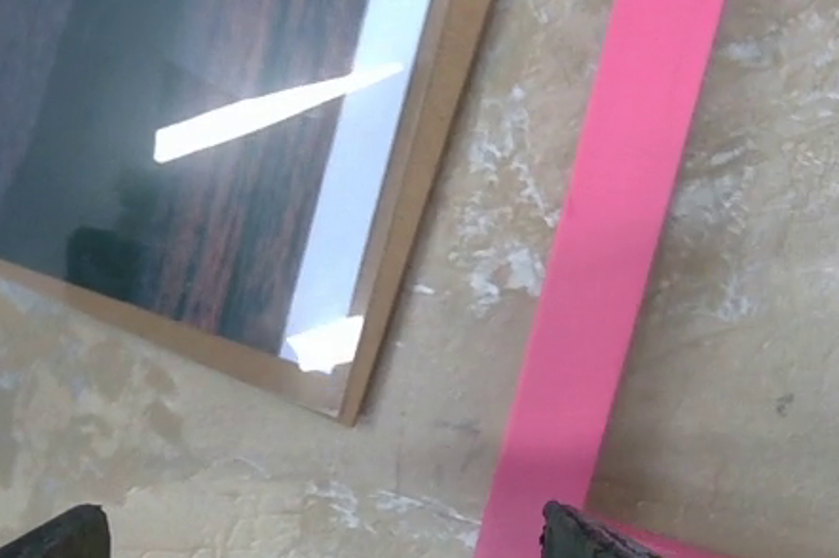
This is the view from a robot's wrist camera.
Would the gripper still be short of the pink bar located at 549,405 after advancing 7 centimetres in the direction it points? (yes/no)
No
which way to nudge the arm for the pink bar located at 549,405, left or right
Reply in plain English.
With the gripper as reference, the pink bar located at 549,405 sits to the right.
